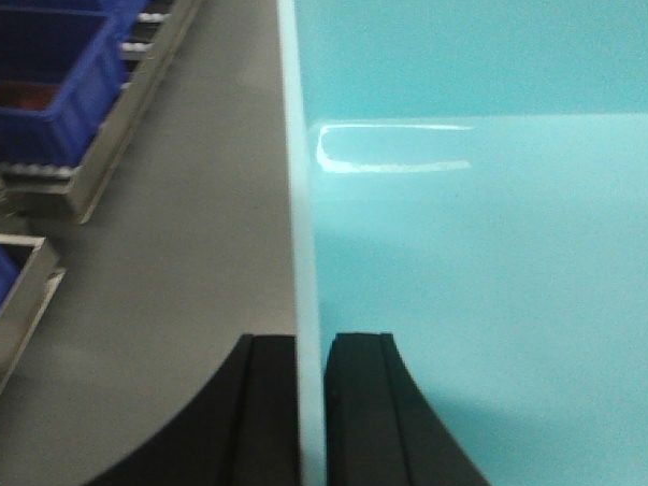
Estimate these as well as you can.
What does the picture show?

A gripper's dark fingers reach over the edge of a smooth turquoise container, with a grey floor and blue crates on metal roller tracks to the left.

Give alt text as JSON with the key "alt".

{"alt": "Dark gripper fingers at the edge of a turquoise container, with blue crates on metal rollers in the background"}

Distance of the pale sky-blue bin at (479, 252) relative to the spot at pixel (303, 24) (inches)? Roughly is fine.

Roughly 4 inches

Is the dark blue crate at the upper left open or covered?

Open at the top

